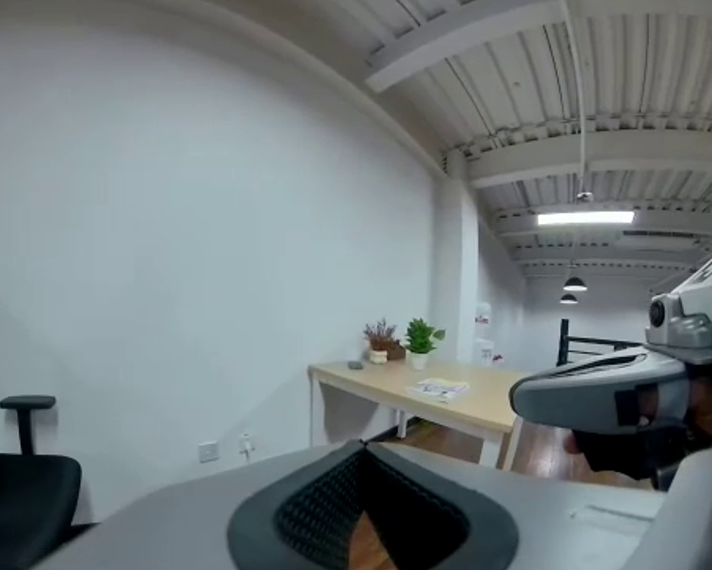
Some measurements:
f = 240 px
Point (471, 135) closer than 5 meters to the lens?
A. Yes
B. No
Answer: A. Yes
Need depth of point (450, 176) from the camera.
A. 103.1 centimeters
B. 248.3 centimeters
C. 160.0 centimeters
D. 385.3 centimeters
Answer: B. 248.3 centimeters
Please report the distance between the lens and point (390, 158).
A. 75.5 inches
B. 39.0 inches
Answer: A. 75.5 inches
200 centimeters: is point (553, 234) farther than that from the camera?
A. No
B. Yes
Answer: B. Yes
